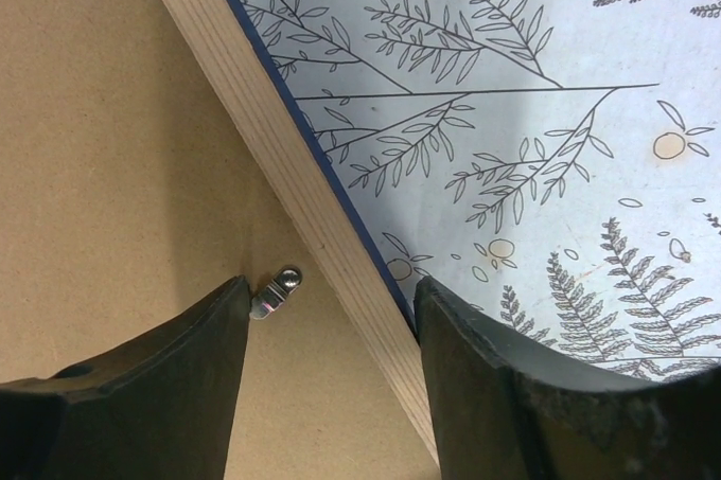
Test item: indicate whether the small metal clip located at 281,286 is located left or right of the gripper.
Left

